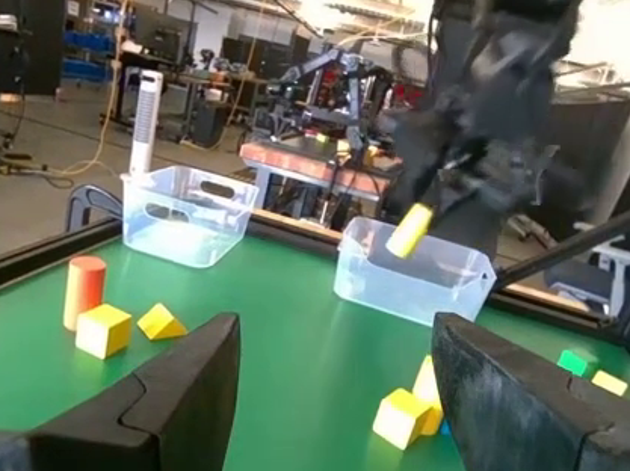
**Question:** how far in front of the tool tip is the red cylinder at pixel <83, 283>, along the approach
Report lengths in m.
**Answer:** Approx. 0.281 metres.

**Question:** How far to the side of the end effector does the red cylinder at pixel <83, 283> lie, in m?
**Answer:** 0.192 metres to the left.

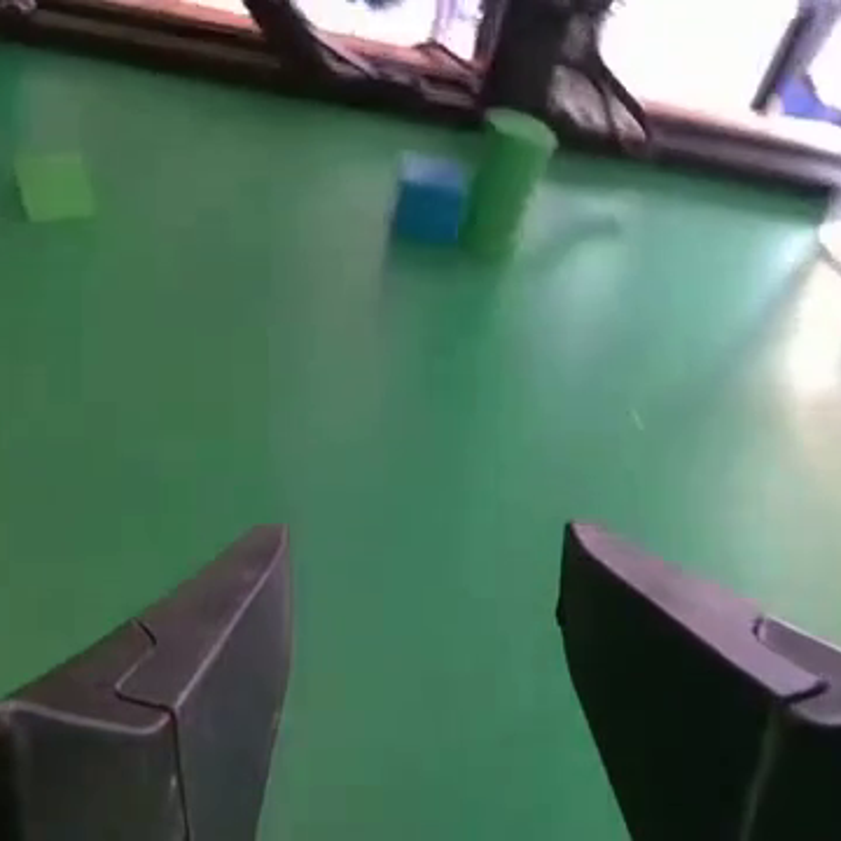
**Question:** how far in front of the tool tip is the green cylinder at pixel <508, 178>, along the approach
Report lengths in m.
**Answer:** Approx. 0.271 metres.

**Question:** How far to the side of the end effector does the green cylinder at pixel <508, 178> lie, in m?
**Answer:** 0.057 metres to the right.

